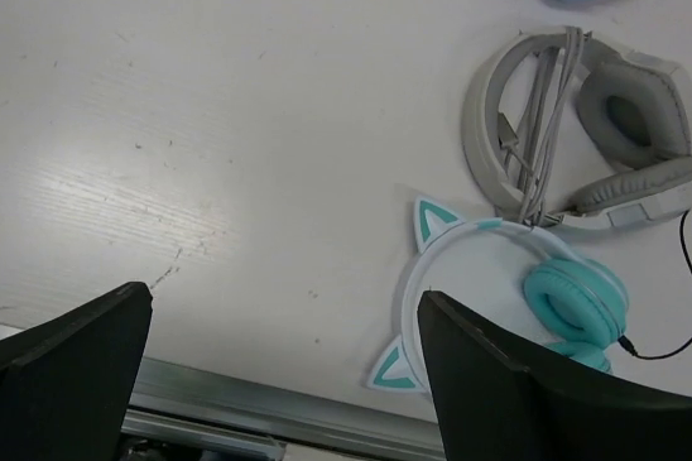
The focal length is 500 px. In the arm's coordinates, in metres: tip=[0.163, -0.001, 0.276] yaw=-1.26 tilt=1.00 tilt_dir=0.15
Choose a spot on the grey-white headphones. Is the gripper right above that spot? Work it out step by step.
Grey-white headphones: at (637, 102)
Spot straight below the gripper: (215, 291)
Gap right in the picture ≈ 0.364 m
Gap up in the picture ≈ 0.172 m
Picture right, in the arm's axes = (cos(yaw), sin(yaw)) = (cos(-1.26), sin(-1.26)) = (0.306, -0.952)
Picture up, in the arm's axes = (-sin(yaw), cos(yaw)) = (0.952, 0.306)
Move = gap right × picture right + gap up × picture up = 0.364 × (0.306, -0.952) + 0.172 × (0.952, 0.306) = (0.275, -0.294) m
Target = tip + move = (0.163, -0.001) + (0.275, -0.294) = (0.438, -0.295) m
Length of the move = √(0.275² + (-0.294)²) = 0.403 m
Lined up (within 0.02 m)? 0.403 ≥ 0.02, so no
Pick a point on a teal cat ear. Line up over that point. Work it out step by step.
Teal cat ear: at (435, 217)
Spot straight below the gripper: (215, 291)
Gap right in the picture ≈ 0.186 m
Gap up in the picture ≈ 0.065 m
Picture right, in the arm's axes = (cos(yaw), sin(yaw)) = (cos(-1.26), sin(-1.26)) = (0.306, -0.952)
Picture up, in the arm's axes = (-sin(yaw), cos(yaw)) = (0.952, 0.306)
Move = gap right × picture right + gap up × picture up = 0.186 × (0.306, -0.952) + 0.065 × (0.952, 0.306) = (0.119, -0.157) m
Target = tip + move = (0.163, -0.001) + (0.119, -0.157) = (0.282, -0.158) m
Length of the move = √(0.119² + (-0.157)²) = 0.197 m
Lined up before moving (within 0.02 m)? 0.197 ≥ 0.02, so no
